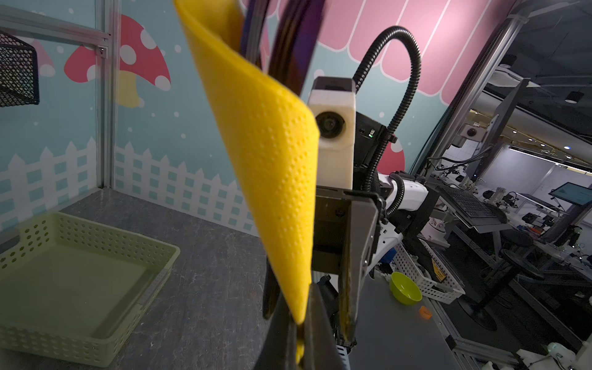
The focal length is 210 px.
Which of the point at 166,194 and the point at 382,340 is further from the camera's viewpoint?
the point at 166,194

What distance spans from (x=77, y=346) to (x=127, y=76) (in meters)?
0.630

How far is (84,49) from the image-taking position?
1.757 ft

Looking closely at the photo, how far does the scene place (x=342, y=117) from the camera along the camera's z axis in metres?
0.130

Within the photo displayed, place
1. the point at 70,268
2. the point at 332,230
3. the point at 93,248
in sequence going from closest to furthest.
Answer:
1. the point at 332,230
2. the point at 70,268
3. the point at 93,248

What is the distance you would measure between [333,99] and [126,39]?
0.756m

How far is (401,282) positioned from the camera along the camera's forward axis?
0.769 m

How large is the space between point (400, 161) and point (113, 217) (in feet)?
2.991

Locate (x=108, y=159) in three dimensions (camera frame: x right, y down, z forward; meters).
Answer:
(-0.641, -0.059, 0.692)

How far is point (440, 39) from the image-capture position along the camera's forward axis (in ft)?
1.888

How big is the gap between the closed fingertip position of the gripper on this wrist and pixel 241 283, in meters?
0.558

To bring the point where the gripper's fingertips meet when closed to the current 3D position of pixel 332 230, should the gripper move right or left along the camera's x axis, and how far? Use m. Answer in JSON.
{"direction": "right", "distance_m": 0.028}

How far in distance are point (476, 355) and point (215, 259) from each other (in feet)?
2.820

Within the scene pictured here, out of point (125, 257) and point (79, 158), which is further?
point (79, 158)

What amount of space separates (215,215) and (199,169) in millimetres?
175

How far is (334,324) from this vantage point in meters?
0.467

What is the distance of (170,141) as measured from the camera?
2.249ft

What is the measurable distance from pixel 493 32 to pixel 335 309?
2.622ft

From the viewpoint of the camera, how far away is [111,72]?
59.9 centimetres

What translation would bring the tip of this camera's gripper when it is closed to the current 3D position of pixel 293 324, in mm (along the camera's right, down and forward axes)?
(-1, -5, -24)

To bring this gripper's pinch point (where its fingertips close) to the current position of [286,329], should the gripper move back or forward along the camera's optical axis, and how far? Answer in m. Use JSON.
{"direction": "back", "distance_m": 0.027}

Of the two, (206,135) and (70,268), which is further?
(206,135)

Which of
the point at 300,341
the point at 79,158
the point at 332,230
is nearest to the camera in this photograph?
the point at 300,341

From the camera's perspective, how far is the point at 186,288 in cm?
51.1

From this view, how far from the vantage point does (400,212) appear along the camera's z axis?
0.445 metres

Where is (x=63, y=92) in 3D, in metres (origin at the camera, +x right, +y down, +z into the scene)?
(-0.599, -0.203, 0.523)

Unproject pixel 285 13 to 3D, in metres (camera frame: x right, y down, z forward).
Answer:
(-0.005, -0.046, 0.062)
